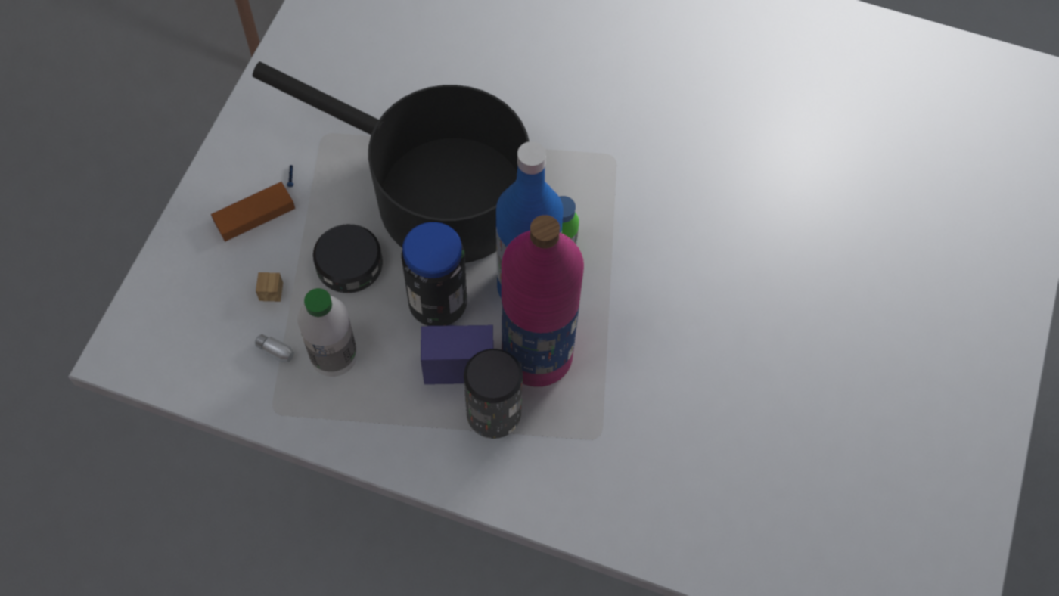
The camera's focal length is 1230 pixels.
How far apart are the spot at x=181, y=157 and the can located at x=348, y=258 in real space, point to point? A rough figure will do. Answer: 4 feet.
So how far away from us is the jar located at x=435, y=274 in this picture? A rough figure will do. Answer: 5 feet.
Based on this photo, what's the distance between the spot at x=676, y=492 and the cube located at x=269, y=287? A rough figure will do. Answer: 2 feet.
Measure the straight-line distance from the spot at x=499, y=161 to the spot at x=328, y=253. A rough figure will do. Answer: 1 foot.
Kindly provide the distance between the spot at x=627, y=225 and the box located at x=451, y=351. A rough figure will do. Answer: 1 foot.
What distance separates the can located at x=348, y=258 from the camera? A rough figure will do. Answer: 5 feet.
